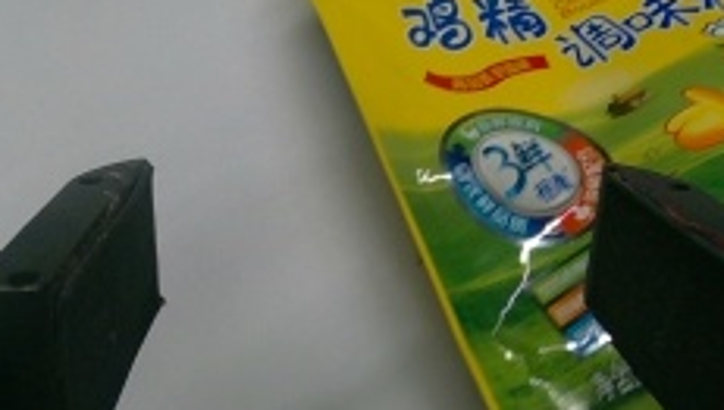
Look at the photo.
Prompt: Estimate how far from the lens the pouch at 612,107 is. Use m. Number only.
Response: 0.184

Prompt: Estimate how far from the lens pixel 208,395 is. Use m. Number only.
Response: 0.144

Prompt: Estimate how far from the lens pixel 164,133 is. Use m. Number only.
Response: 0.173

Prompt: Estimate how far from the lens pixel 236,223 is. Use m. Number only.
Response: 0.165

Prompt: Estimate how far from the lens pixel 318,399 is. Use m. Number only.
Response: 0.149

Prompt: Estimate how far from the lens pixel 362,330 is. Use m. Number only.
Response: 0.159

